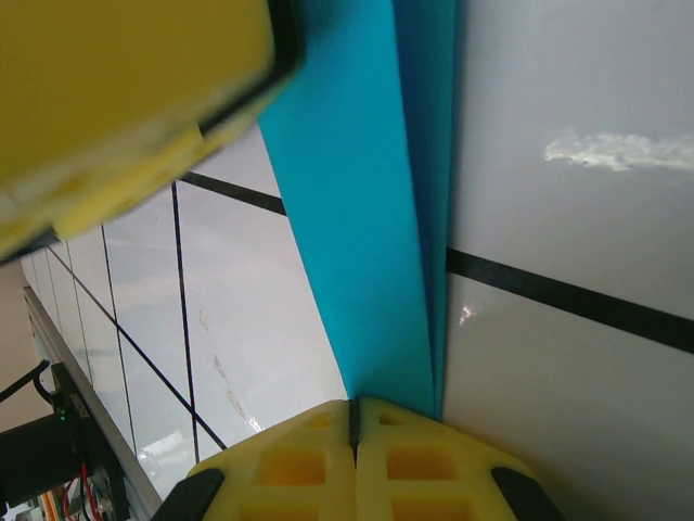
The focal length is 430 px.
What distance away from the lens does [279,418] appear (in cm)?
12.6

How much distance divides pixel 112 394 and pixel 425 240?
0.304m

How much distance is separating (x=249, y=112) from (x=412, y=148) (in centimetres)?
3.1

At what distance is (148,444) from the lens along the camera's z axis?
0.828 feet

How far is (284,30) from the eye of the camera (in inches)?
2.60

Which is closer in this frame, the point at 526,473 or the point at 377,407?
the point at 526,473

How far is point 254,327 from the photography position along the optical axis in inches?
4.98

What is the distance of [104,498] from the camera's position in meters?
0.356

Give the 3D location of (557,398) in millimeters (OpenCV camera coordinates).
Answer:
(31, 20, 63)

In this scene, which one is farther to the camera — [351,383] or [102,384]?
[102,384]

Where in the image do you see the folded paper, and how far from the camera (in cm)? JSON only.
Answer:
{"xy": [358, 239], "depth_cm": 7.6}

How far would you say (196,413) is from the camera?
0.178 metres

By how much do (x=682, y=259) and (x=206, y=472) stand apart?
69 mm

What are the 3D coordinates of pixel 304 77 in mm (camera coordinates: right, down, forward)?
(-7, -31, 71)

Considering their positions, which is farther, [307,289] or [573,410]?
[307,289]

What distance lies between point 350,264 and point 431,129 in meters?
0.028

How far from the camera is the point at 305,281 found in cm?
10.3

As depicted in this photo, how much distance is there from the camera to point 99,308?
0.901ft
